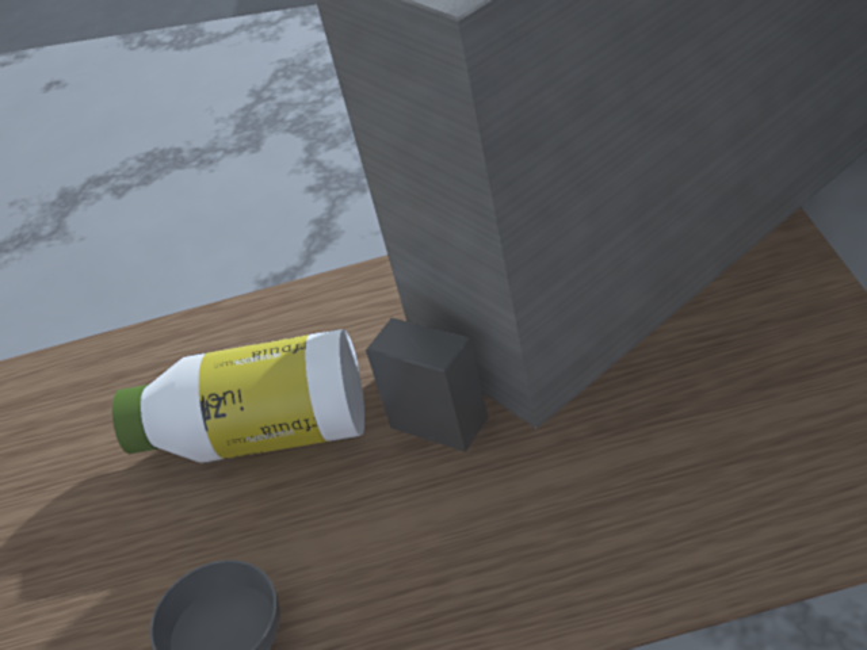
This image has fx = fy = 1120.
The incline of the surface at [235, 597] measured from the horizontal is 0 deg.
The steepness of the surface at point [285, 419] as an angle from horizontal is 72 deg.
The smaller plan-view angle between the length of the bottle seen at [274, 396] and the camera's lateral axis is 3 deg.
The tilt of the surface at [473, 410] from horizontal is 90 deg.
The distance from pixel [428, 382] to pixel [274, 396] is 0.068 meters.
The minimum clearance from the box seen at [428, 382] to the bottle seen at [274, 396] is 0.012 meters.
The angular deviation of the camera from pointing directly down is 48 deg.
